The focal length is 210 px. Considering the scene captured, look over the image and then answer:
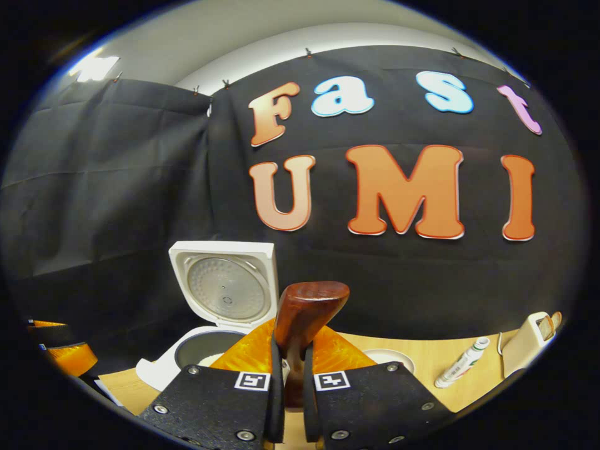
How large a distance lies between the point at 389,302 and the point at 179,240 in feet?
3.266

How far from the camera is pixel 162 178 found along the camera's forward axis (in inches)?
32.64

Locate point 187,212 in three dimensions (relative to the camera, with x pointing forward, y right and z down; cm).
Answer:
(88.7, -56.0, -7.2)

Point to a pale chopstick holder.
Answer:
(526, 344)

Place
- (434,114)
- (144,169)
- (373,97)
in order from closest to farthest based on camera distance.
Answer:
(434,114) < (373,97) < (144,169)

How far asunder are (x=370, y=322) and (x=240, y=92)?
129.6 cm

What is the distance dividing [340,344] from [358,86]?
76.4 cm

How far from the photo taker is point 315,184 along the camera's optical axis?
657mm

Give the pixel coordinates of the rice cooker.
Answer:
[214, 312]

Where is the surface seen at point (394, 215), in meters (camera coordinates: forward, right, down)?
(0.530, 0.269, -0.032)

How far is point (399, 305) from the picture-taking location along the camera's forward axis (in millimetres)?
546

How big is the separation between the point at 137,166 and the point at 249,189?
63.6cm

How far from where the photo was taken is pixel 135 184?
723 mm

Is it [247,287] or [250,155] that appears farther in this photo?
[250,155]

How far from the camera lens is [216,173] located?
3.051 ft

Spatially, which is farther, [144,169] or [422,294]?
[144,169]

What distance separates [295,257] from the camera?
72.9cm

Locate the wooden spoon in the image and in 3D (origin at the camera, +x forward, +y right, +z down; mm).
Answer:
(304,312), at (78, 2, 43)

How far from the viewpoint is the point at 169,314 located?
774 mm

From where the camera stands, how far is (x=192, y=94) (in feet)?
2.686
